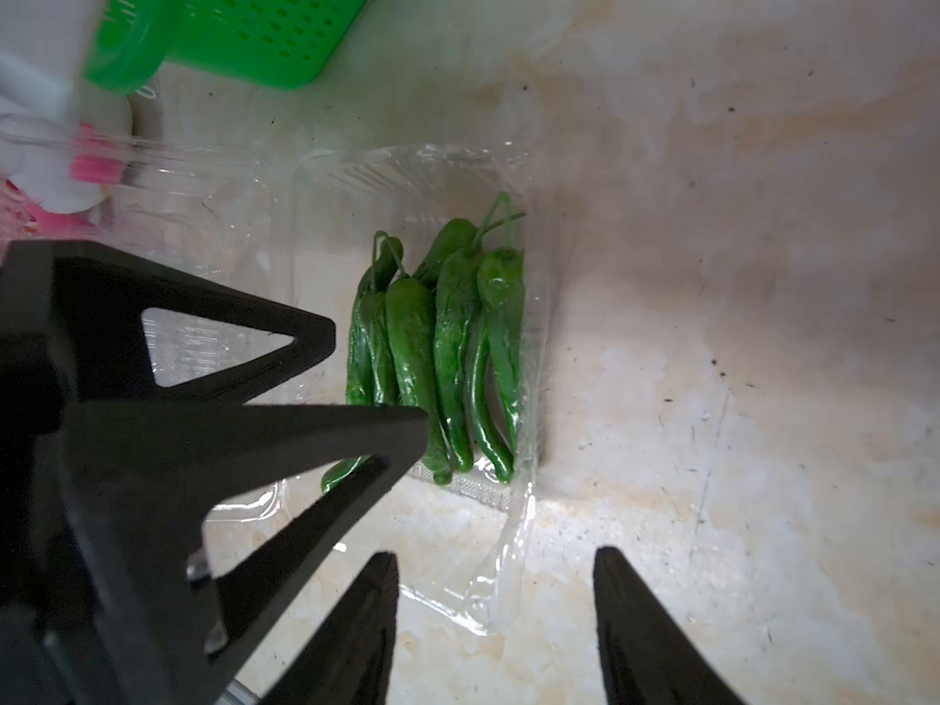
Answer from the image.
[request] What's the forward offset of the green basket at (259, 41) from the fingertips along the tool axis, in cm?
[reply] 18.2 centimeters.
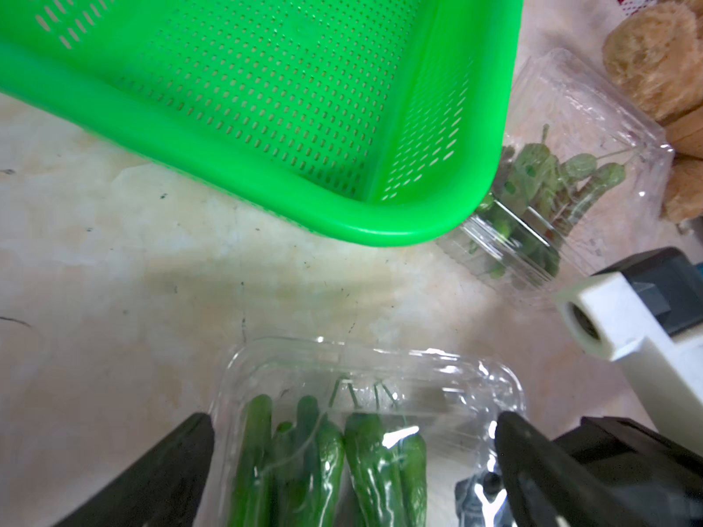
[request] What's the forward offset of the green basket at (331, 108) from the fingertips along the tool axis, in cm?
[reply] 19.4 centimeters.
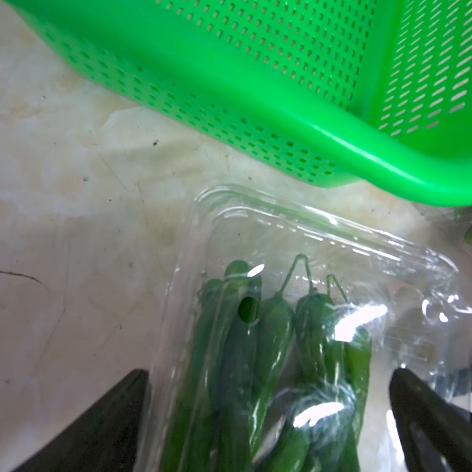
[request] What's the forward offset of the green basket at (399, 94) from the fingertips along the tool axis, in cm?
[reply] 13.1 centimeters.
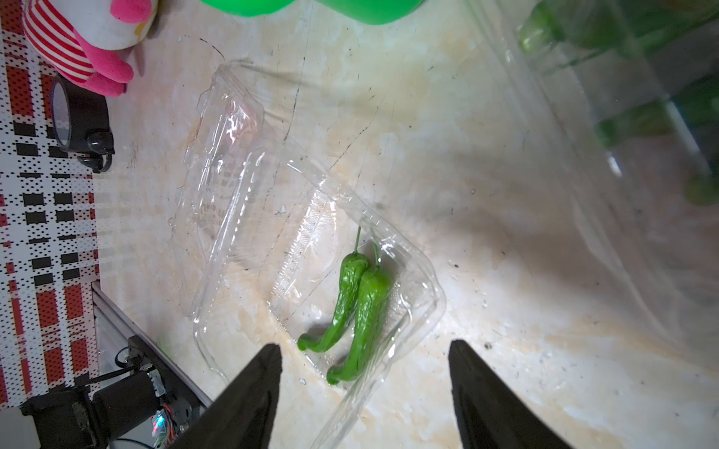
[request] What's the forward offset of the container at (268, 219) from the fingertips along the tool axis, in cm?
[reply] 14.0 centimeters.
